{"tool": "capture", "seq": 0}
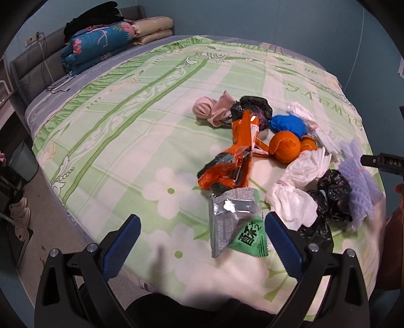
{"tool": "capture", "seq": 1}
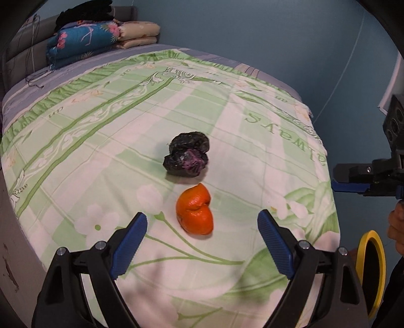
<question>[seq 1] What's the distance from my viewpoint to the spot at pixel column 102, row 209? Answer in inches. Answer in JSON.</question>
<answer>{"result_in": 7.2}</answer>
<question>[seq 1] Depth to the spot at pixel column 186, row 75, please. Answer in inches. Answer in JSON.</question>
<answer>{"result_in": 22.3}</answer>
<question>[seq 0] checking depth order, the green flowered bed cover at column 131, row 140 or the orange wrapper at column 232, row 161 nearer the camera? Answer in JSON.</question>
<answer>{"result": "orange wrapper"}</answer>
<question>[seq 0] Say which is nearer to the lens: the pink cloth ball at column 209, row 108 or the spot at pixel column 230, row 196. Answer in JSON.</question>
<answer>{"result": "spot at pixel column 230, row 196"}</answer>
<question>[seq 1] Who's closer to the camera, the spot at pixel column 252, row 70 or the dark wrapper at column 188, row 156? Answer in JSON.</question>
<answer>{"result": "dark wrapper at column 188, row 156"}</answer>
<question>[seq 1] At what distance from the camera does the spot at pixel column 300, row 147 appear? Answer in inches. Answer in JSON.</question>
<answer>{"result_in": 16.3}</answer>
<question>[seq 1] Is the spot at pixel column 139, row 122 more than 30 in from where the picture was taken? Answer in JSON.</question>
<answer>{"result": false}</answer>
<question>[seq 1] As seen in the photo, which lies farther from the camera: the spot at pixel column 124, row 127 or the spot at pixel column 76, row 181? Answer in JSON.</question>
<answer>{"result": "spot at pixel column 124, row 127"}</answer>
